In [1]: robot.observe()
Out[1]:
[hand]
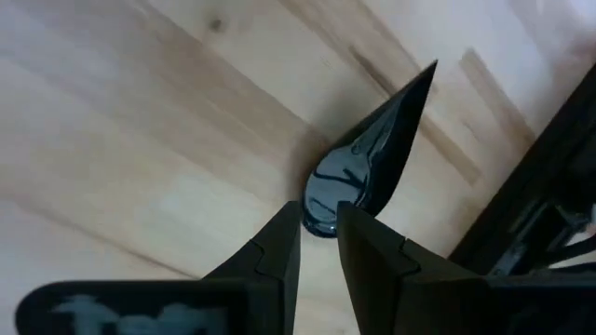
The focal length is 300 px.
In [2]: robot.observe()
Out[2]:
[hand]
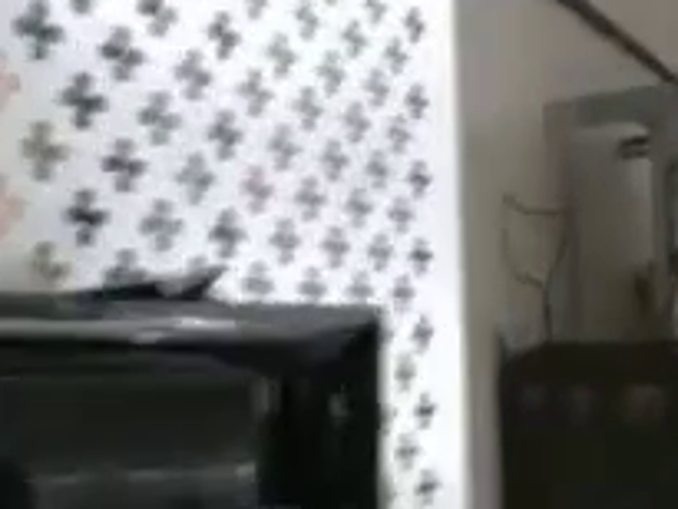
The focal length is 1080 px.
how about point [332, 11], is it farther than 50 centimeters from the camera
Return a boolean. false
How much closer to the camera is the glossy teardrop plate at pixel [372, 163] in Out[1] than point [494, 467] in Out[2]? 228.1 centimeters
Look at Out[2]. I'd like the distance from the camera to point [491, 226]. around 249.3 centimeters
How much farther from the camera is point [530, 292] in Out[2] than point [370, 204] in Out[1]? 247.5 centimeters
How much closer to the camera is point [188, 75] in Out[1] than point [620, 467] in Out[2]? 222.2 centimeters
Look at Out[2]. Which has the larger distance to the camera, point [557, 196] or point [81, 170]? point [557, 196]
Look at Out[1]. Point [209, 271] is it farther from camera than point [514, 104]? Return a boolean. false
